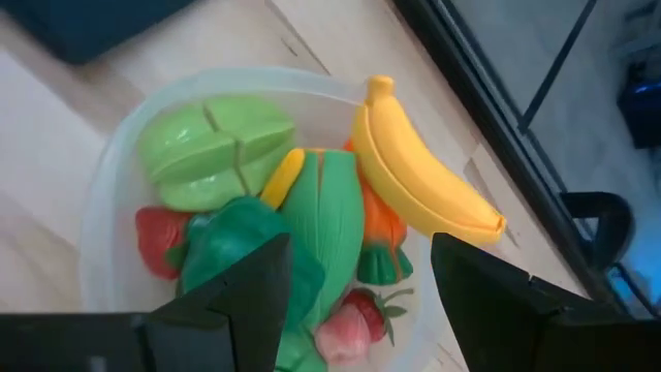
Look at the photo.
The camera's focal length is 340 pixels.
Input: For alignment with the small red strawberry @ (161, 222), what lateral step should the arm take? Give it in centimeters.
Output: Left: 8.3 centimeters
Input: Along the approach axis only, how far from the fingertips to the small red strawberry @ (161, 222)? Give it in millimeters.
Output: ~33 millimeters
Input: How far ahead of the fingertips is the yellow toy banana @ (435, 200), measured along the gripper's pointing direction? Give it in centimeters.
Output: ~5.0 centimeters
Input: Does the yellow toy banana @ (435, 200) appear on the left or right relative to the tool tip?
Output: Right
